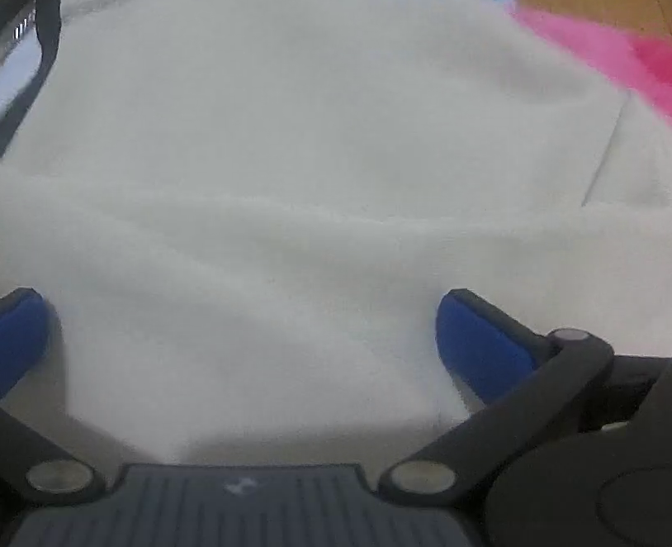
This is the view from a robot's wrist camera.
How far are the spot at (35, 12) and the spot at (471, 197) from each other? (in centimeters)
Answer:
15.7
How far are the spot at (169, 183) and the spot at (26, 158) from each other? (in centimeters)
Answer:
4.6
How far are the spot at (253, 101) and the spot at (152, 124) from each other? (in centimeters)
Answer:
3.0
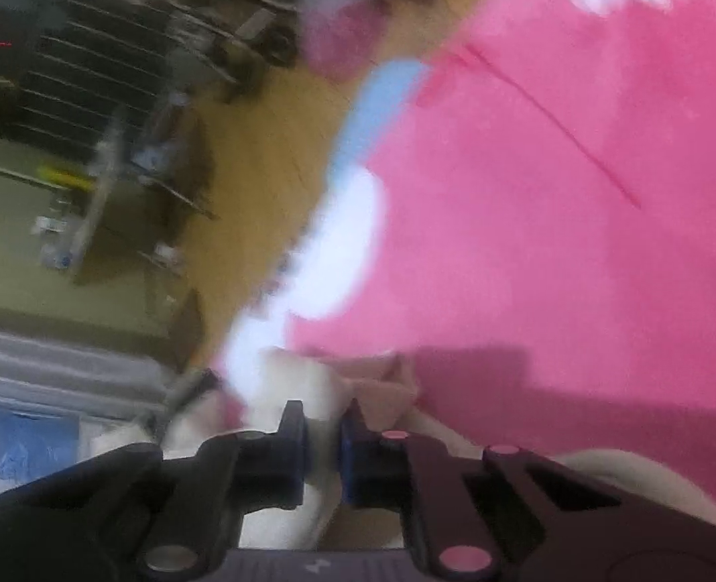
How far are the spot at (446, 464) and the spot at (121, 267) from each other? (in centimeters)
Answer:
230.8
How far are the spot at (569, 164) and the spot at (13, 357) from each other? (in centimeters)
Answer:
185.3
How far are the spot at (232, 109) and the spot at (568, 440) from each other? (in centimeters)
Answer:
211.4
